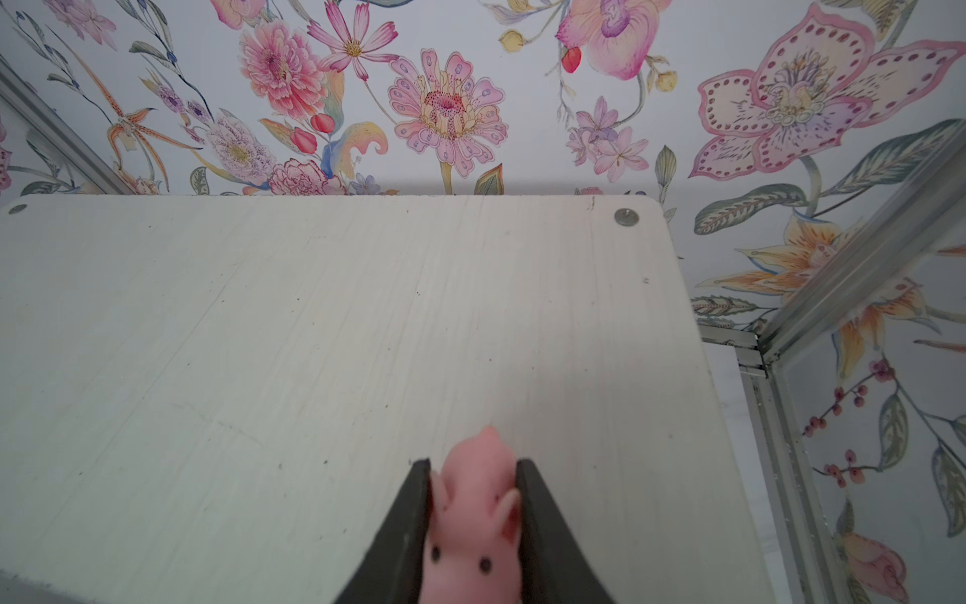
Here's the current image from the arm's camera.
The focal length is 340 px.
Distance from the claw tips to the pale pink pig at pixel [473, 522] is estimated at 19 mm.
